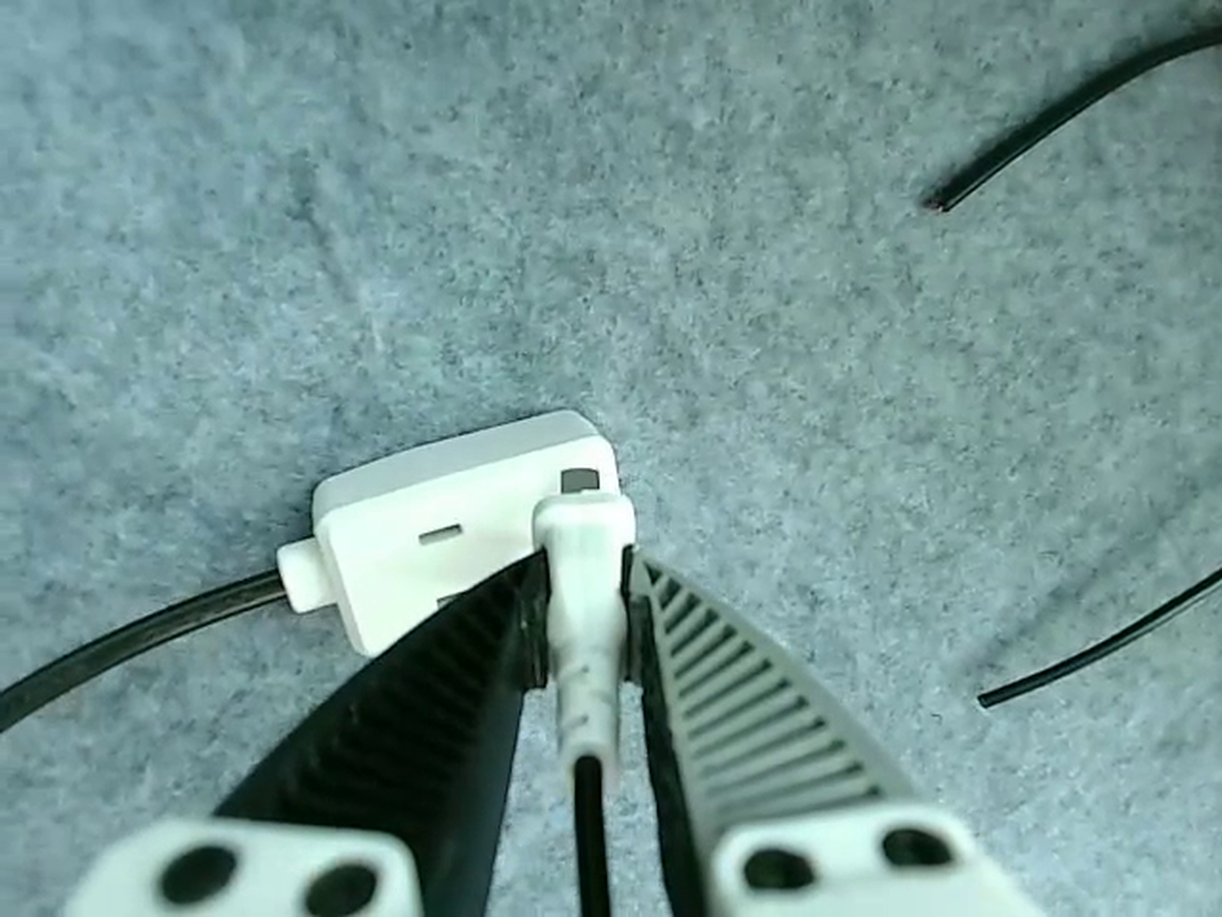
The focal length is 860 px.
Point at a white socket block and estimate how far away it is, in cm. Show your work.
Location: (426, 520)
Edge pixels: (292, 606), (579, 417)
Span in the image = √((579 - 292)² + (606 - 417)²) = 344 px
Actual span ≈ 5.9 cm
Distance from the camera = focal length × actual span / span in the image = 860 × 5.9 / 344 = 14.8 cm
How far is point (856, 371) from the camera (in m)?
0.175
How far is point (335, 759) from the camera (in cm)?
8.8
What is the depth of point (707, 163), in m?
0.151
